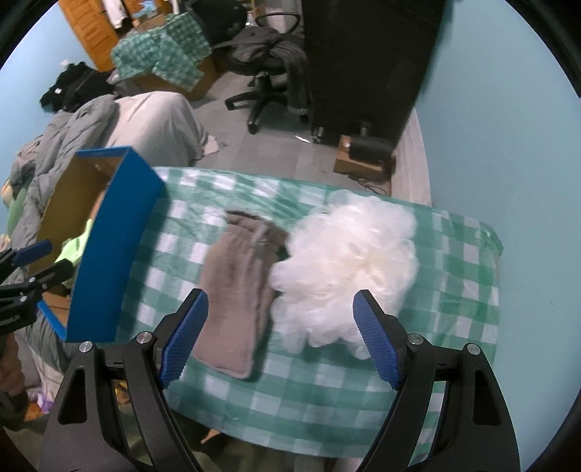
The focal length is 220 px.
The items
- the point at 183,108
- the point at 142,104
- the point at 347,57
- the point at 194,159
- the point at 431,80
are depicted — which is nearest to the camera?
the point at 431,80

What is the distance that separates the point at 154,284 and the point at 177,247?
72 mm

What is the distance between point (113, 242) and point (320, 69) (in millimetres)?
933

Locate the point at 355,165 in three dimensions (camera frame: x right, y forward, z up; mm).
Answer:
(381, 1058, 357)

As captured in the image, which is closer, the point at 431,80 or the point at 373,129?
the point at 431,80

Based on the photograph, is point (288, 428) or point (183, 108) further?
point (183, 108)

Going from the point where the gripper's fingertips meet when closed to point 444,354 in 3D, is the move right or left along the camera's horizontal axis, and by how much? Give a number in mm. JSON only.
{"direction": "right", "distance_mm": 63}

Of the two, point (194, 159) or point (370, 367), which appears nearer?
point (370, 367)

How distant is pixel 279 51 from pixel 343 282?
1158 millimetres

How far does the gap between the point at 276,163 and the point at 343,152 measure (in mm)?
379

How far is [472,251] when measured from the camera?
0.263 m

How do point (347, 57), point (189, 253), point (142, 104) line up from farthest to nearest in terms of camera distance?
1. point (142, 104)
2. point (347, 57)
3. point (189, 253)

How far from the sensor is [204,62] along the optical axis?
1.368m

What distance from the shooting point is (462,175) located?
0.415m

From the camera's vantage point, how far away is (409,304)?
25.7 cm

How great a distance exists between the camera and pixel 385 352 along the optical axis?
7.0 cm

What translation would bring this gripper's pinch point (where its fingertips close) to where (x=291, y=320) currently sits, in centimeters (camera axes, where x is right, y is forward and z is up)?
(0.9, 7.9, -4.6)

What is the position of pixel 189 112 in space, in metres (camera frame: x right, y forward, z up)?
(-0.533, 1.094, 0.722)

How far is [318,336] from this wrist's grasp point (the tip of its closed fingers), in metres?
0.081

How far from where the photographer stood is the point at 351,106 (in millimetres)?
881

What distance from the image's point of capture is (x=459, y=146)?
1.388 ft

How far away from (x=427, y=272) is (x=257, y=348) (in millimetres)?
256

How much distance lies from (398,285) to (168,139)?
3.957 ft

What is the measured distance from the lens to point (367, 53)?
0.591 meters

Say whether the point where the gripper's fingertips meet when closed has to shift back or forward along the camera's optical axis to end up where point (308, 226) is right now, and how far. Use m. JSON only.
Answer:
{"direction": "forward", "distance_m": 0.081}

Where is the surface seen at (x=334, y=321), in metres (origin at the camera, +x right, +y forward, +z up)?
(0.043, 0.164, -0.067)

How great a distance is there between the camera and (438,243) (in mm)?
277
